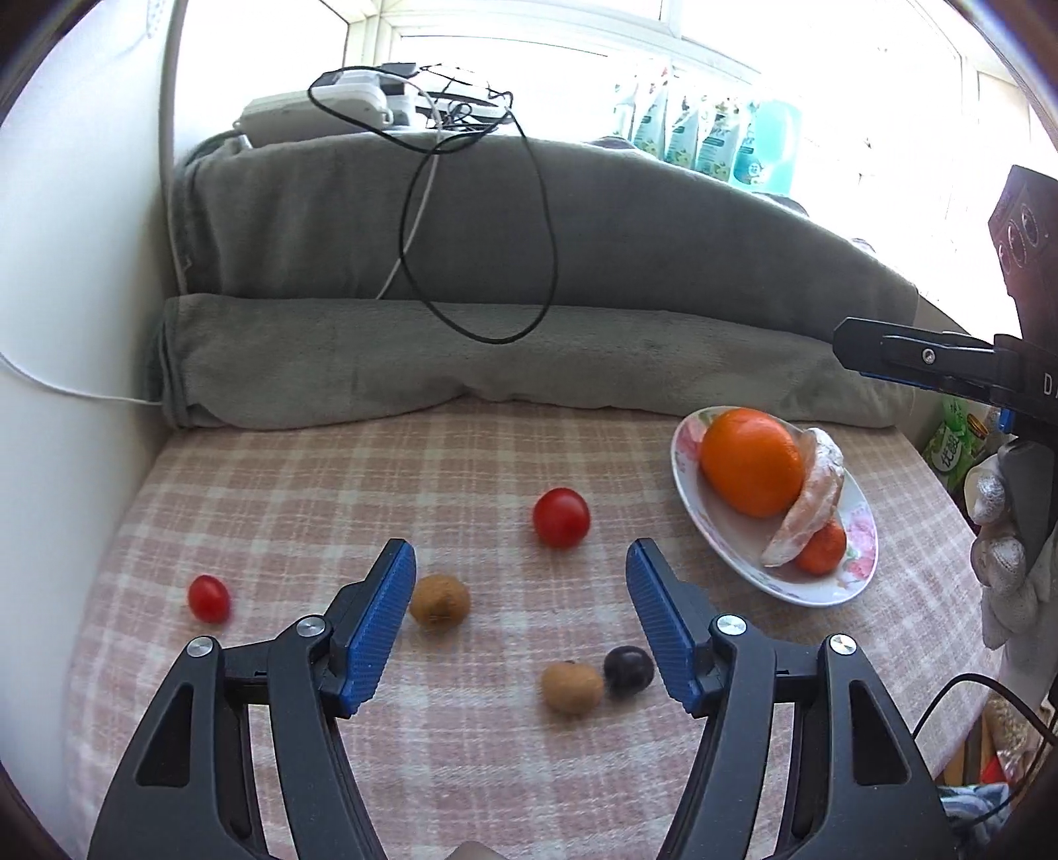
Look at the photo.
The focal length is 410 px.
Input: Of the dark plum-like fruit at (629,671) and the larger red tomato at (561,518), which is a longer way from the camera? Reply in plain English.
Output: The larger red tomato lies farther out.
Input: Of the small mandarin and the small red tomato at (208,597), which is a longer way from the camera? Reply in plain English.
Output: The small mandarin lies farther out.
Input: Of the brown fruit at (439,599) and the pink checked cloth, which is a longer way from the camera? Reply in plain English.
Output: The pink checked cloth lies farther out.
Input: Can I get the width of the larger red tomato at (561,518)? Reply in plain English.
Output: That'd be about 3.2 centimeters.
